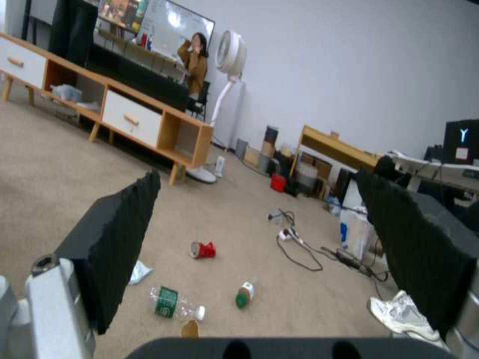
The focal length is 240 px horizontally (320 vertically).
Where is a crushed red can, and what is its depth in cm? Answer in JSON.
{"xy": [202, 249], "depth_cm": 108.4}
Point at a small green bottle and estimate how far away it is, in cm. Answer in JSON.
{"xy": [244, 295], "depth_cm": 90.2}
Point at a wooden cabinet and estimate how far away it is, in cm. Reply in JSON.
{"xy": [149, 124], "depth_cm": 174.3}
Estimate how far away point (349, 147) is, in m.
3.36
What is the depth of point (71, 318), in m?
0.06
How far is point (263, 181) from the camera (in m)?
3.32
